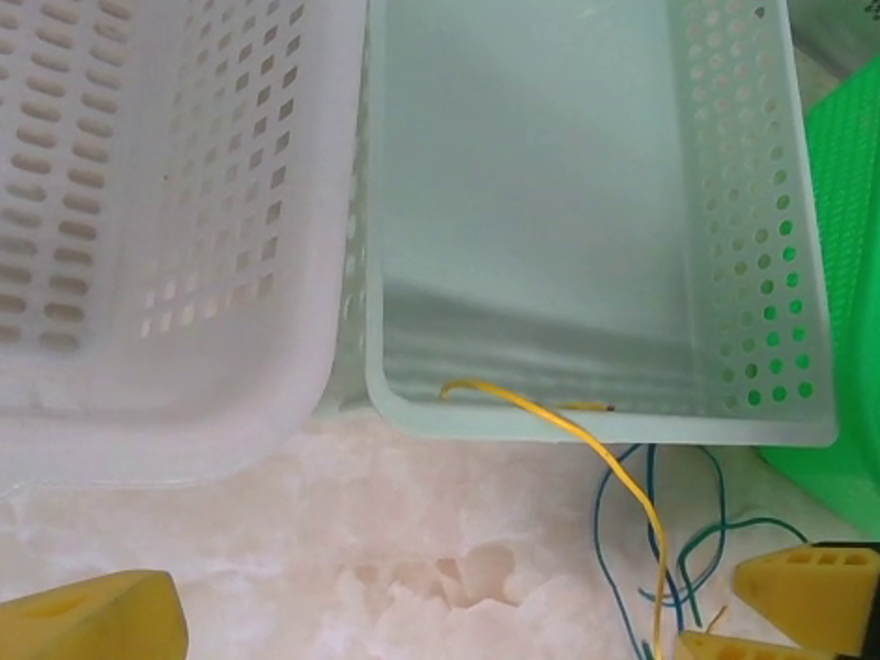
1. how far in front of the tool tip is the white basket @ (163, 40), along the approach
22.4 cm.
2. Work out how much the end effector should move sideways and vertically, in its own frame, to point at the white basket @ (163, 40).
Left: 14.4 cm; up: 5.5 cm.
